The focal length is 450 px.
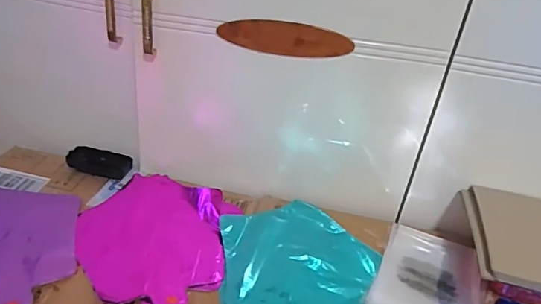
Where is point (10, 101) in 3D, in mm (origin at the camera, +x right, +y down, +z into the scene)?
(-672, -131, 1109)

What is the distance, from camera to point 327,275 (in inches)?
25.57

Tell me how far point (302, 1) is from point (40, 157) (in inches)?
21.52

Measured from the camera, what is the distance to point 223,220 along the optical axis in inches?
27.36

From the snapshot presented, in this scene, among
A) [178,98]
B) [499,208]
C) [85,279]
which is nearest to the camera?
[85,279]

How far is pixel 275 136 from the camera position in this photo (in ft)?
2.59

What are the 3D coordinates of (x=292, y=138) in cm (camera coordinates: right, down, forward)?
(3.7, -2.5, 78.5)

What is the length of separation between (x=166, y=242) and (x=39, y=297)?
0.17 metres

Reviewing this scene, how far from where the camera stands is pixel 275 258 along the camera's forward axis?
0.65 meters

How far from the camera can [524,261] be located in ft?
1.92

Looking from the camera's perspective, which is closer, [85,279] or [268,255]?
[85,279]

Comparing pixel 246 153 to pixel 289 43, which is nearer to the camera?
pixel 289 43

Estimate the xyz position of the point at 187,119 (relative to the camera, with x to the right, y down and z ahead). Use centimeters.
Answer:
(-14.7, -5.8, 77.6)

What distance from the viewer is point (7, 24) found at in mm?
1059

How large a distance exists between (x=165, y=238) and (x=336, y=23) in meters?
0.44

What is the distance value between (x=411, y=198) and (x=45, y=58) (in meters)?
1.00

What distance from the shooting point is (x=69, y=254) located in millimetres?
607

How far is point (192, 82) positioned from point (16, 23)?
0.65 meters

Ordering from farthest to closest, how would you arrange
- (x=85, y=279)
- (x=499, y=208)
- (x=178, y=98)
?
1. (x=178, y=98)
2. (x=499, y=208)
3. (x=85, y=279)

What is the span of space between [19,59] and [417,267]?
1052mm

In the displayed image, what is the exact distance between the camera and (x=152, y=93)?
74.3cm

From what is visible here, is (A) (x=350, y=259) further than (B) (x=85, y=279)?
Yes

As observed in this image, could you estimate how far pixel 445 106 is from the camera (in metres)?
0.67
